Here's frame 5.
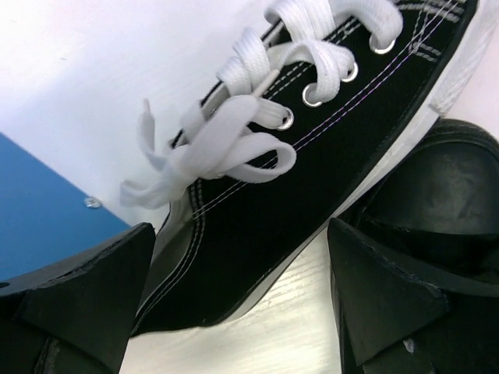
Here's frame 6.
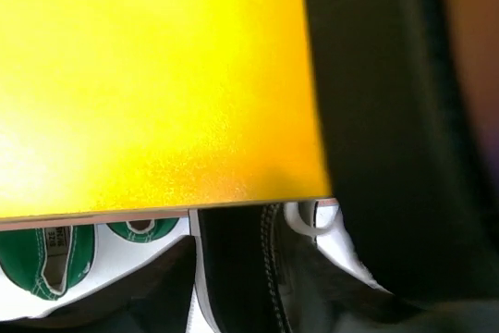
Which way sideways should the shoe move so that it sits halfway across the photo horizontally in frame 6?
Right.
